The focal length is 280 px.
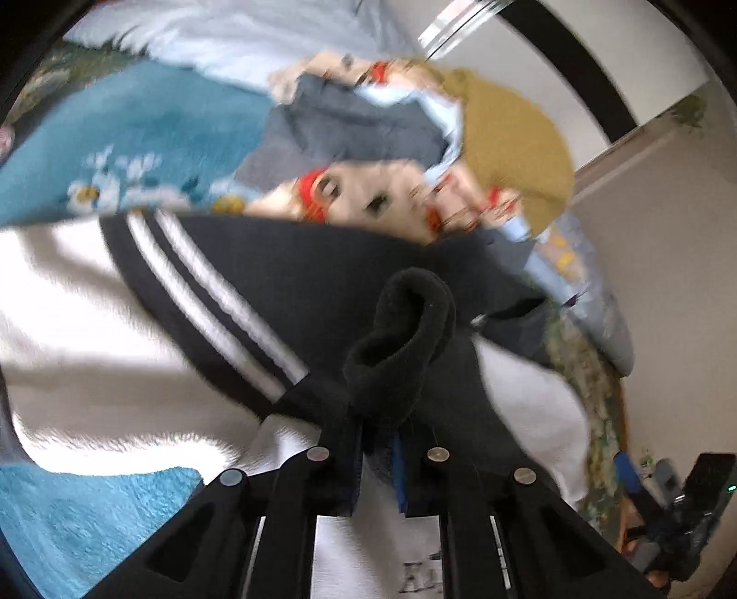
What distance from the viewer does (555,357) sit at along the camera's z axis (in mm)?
399

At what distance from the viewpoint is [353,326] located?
0.596ft

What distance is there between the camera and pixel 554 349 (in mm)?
405

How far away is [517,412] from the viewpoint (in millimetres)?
226

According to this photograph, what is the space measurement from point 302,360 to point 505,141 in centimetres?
29.8

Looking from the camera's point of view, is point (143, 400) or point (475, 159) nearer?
point (143, 400)

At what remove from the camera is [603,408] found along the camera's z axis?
19.76 inches

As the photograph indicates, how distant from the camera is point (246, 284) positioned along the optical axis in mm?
155

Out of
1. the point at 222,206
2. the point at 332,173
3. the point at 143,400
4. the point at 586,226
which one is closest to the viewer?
the point at 143,400

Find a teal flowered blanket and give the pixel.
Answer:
(129, 152)

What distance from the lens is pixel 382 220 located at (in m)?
0.250

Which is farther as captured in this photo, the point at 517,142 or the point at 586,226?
the point at 586,226

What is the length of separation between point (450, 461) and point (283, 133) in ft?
0.900

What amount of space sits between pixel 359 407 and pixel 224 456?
2.71 inches

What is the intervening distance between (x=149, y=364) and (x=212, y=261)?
0.238 feet

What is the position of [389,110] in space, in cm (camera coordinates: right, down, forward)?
(1.8, -23.3, 24.3)

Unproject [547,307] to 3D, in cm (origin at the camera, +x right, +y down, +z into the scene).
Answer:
(19.3, -1.9, 27.0)

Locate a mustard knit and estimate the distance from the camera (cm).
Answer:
(511,152), 23.8 cm

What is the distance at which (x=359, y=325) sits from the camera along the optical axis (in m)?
0.184
